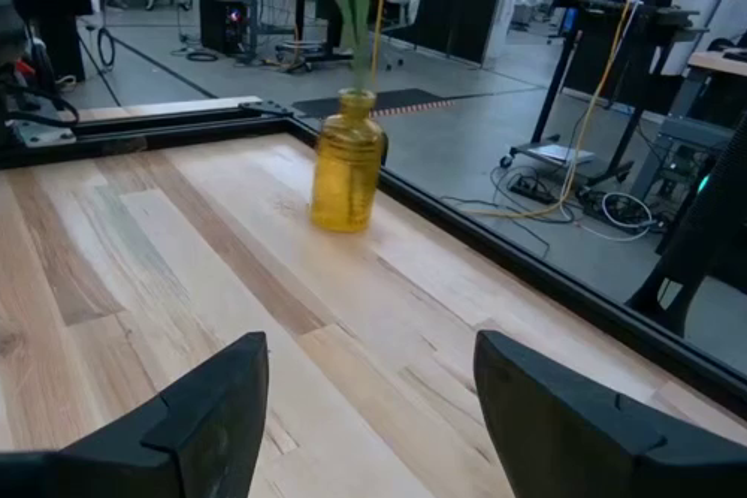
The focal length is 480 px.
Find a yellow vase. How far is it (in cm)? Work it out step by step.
Location: (353, 135)
Endpoints: (336, 231), (359, 92)
Size in pixels = √((359 - 336)² + (231 - 92)²) = 141 px
Actual size ≈ 13.2 cm
Distance from the camera = focal length × actual size / size in pixels = 480 × 13.2 / 141 = 44.9 cm
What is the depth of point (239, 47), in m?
4.779
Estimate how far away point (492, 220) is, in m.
2.435
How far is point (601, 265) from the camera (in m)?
2.181
